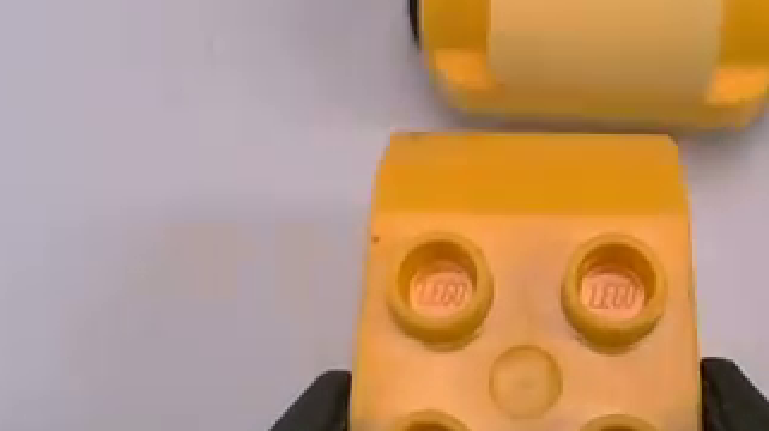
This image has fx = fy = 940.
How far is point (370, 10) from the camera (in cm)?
16.8
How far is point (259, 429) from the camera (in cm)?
13.4
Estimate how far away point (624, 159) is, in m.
0.099
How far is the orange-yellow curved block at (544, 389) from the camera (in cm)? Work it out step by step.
True span ≈ 3.1 cm
Edge pixels: (353, 389), (698, 389)
Span in pixels = 698 − 353 = 345 px
Distance = focal length × true span ÷ span in pixels = 940 × 3.1 ÷ 345 = 8.4 cm
